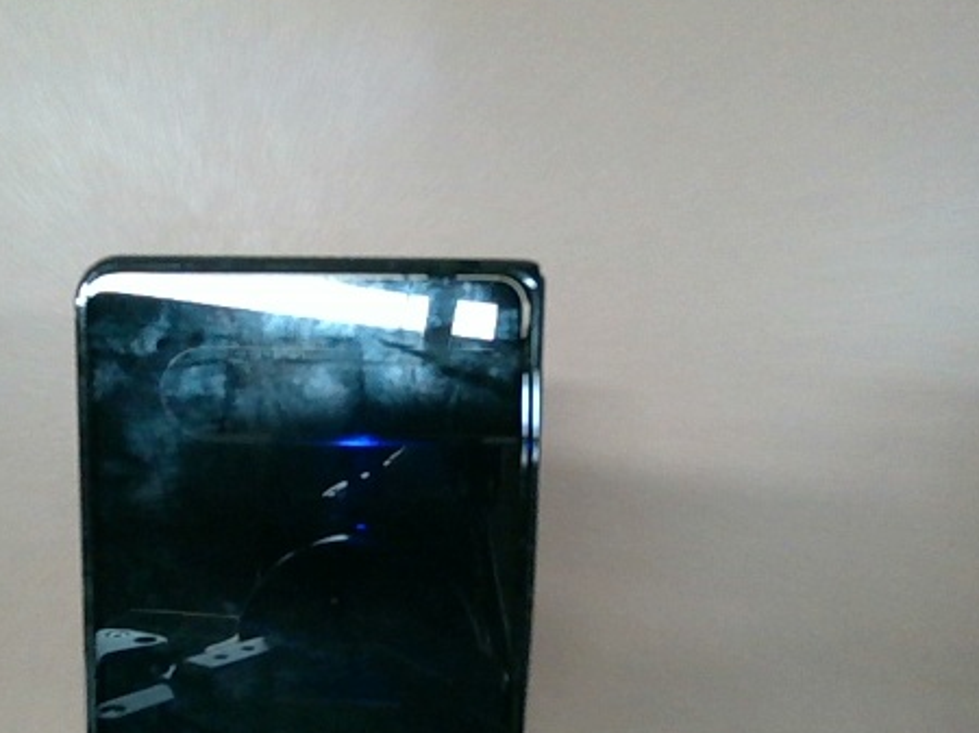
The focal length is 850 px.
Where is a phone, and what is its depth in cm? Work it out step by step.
Pixel: (310, 433)
Edges: (88, 635), (527, 635)
Apparent size = 527 − 88 = 439 px
Physical size ≈ 7.1 cm
Distance = focal length × physical size ÷ apparent size = 850 × 7.1 ÷ 439 = 13.7 cm
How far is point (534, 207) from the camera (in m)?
0.233
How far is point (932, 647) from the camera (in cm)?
26.6
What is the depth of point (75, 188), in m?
0.226
